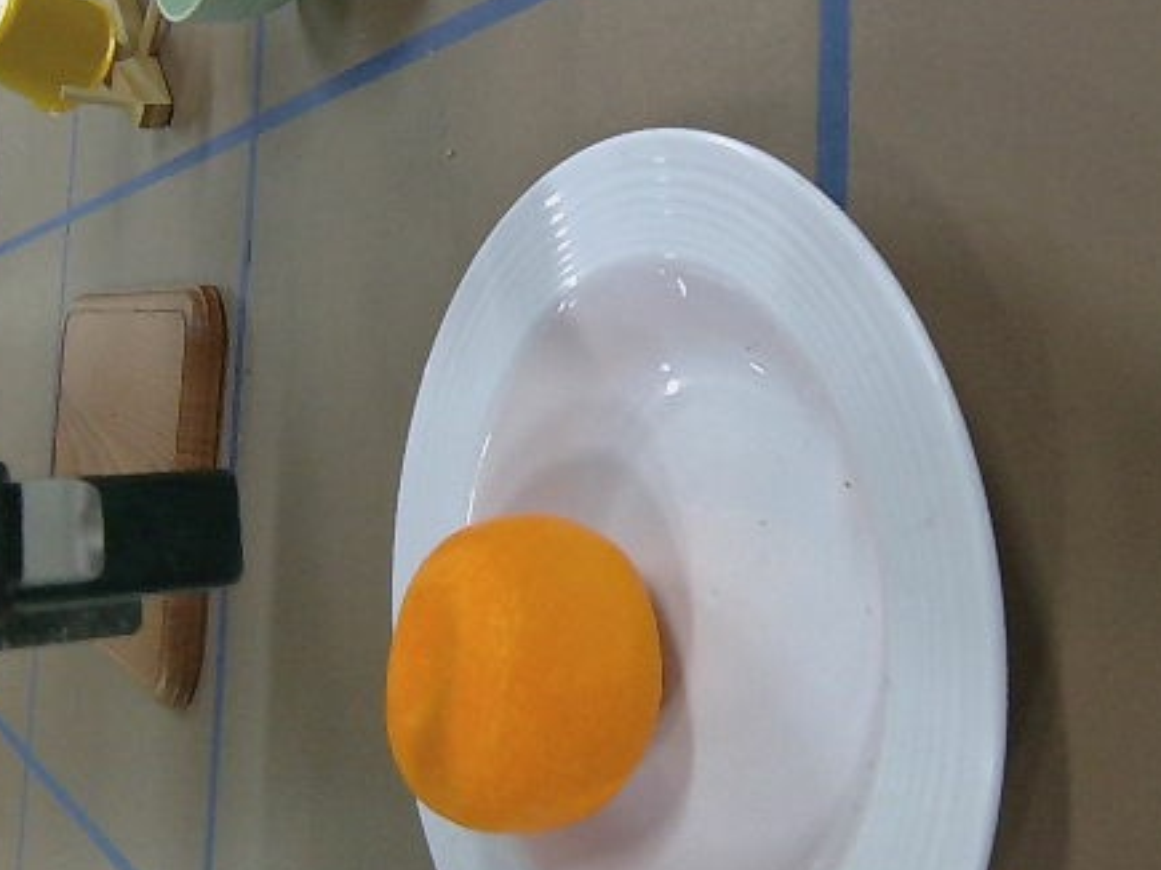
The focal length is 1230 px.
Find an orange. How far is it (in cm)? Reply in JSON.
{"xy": [527, 639], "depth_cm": 29.3}
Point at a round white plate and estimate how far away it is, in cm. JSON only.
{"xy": [681, 364], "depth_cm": 31.1}
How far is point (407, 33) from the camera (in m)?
0.482
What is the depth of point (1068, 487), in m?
0.234
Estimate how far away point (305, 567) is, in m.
0.523
